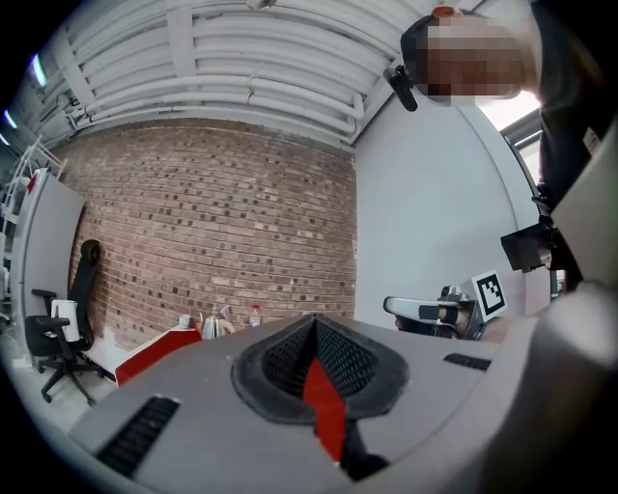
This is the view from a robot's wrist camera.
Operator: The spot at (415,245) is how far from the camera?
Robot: about 759 mm
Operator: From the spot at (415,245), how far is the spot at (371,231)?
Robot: about 402 mm
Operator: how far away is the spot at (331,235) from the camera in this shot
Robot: about 1171 mm
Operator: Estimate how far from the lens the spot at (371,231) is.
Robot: about 1119 mm
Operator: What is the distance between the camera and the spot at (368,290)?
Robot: about 1035 mm
